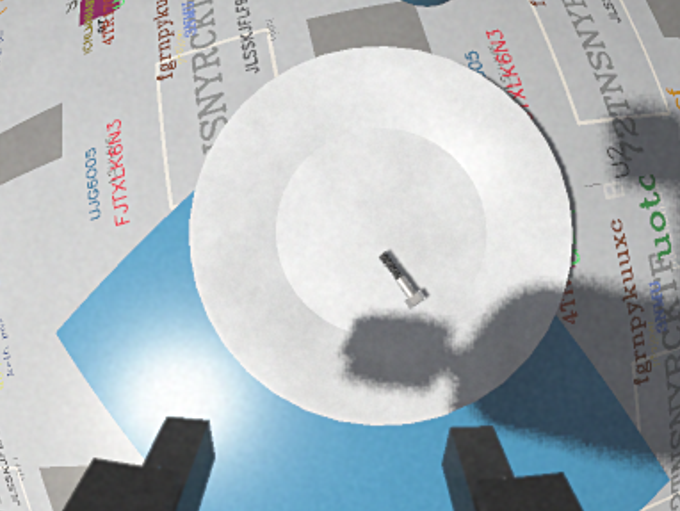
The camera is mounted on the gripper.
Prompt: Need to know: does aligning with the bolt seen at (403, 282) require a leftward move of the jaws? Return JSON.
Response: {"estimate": false}

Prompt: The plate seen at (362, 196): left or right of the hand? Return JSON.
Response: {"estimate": "right"}

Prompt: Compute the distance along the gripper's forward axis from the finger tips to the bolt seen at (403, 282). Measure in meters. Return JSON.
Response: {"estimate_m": 0.088}

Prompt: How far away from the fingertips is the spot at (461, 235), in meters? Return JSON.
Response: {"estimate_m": 0.122}

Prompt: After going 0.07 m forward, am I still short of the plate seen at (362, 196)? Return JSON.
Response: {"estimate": true}

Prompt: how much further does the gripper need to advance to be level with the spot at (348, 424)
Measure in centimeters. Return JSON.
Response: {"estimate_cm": 7.2}

